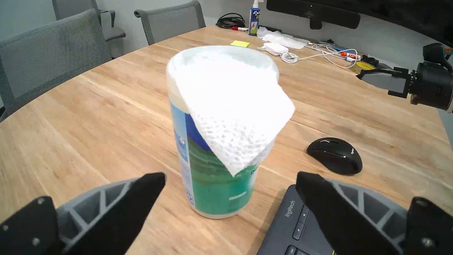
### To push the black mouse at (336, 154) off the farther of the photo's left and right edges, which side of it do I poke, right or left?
Right

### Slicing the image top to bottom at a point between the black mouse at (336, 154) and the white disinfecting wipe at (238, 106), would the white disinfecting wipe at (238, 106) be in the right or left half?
Left

